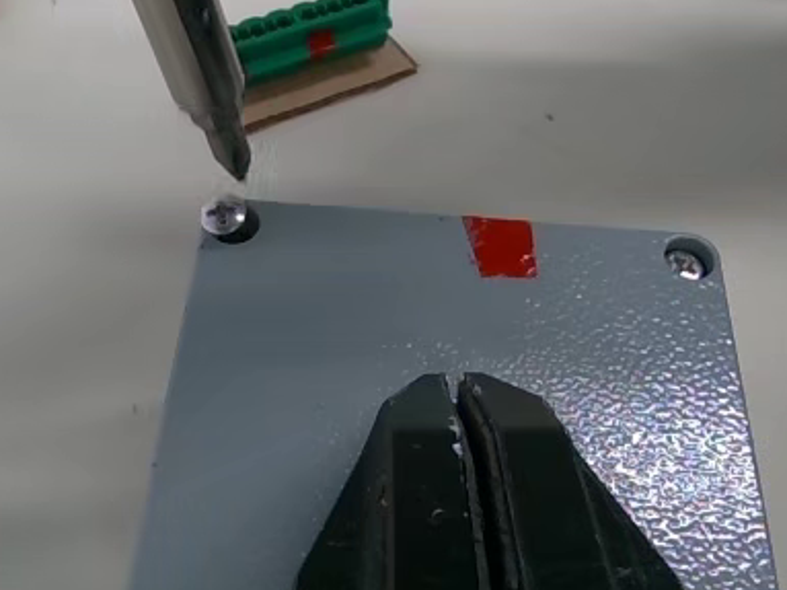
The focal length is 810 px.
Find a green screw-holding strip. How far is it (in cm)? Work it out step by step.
Location: (278, 44)
Endpoints: (307, 2), (326, 59)
Span in pixels = √((326 − 307)² + (59 − 2)²) = 60 px
Physical span ≈ 1.4 cm
Distance = focal length × physical span ÷ span in pixels = 810 × 1.4 ÷ 60 = 18.9 cm
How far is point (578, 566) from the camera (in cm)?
6.5
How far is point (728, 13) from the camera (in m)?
0.24
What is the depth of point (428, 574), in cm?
6.4
